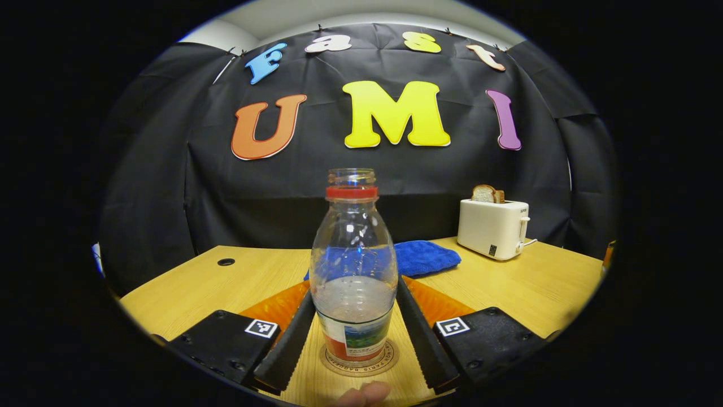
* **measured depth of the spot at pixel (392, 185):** 49.9 centimeters
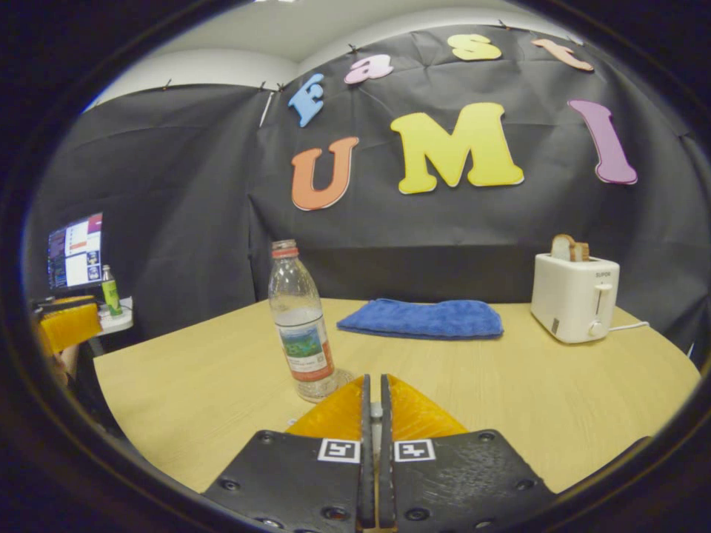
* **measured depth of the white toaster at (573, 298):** 27.6 centimeters
